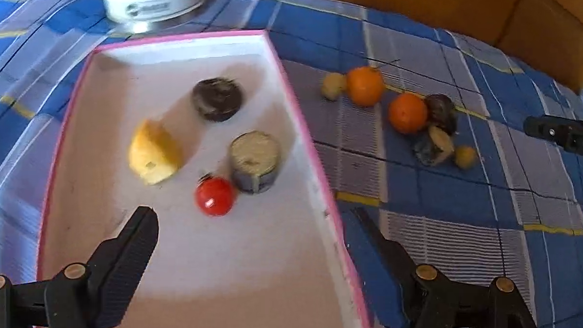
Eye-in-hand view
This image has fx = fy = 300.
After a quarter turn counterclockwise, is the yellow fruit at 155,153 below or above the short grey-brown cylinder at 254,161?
Below.
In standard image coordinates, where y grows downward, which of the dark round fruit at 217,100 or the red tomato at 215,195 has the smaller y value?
The dark round fruit.
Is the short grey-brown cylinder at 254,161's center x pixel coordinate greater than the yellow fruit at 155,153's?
Yes.
